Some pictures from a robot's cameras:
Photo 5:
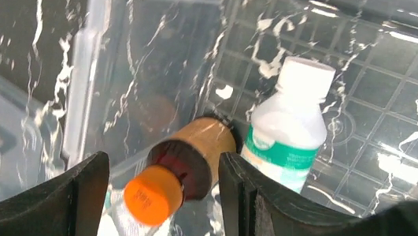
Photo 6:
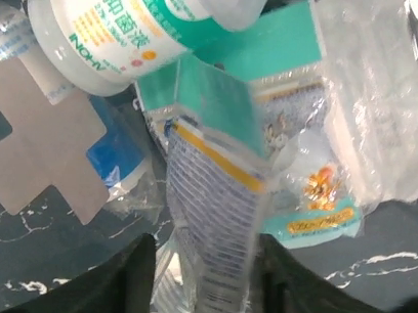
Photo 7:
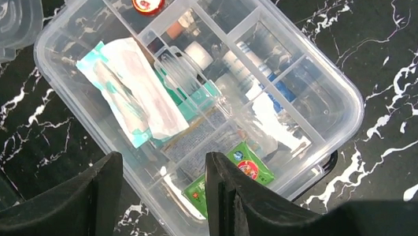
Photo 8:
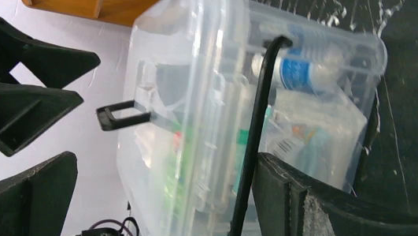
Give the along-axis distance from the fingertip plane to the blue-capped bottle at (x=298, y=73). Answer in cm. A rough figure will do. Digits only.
4
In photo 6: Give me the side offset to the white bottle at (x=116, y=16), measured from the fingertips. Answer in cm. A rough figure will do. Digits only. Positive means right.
-2
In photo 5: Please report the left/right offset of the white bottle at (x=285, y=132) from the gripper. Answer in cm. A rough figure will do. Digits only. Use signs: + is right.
7
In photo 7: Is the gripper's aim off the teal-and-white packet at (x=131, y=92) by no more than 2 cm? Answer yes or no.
No
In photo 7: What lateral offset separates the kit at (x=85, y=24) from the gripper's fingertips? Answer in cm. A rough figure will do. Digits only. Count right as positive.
-7
